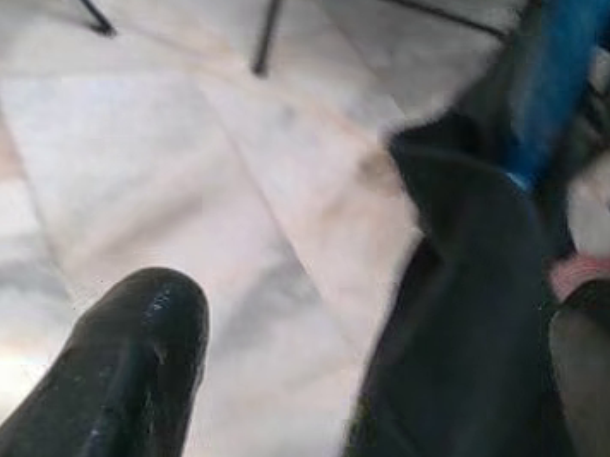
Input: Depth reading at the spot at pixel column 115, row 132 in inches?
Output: 43.6 inches
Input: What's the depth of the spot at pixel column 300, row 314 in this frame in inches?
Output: 37.6 inches
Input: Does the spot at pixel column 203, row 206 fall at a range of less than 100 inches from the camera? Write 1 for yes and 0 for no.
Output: 1
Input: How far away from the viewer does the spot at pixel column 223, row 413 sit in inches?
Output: 33.7 inches
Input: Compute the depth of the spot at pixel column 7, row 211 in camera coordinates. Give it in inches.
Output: 39.2 inches
